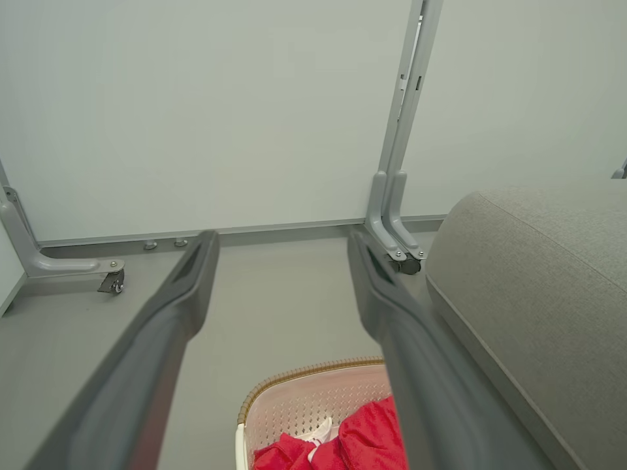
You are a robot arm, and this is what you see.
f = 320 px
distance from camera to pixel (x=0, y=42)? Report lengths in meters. around 0.509 meters
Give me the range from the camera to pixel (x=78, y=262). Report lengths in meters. around 0.679 meters
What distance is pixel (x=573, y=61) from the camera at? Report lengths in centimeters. around 95.4 centimeters
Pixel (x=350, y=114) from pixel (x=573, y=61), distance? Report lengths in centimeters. around 68.5 centimeters
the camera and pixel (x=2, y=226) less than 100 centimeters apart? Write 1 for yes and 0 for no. 1
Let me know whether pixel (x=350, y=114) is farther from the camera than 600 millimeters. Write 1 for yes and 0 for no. 1
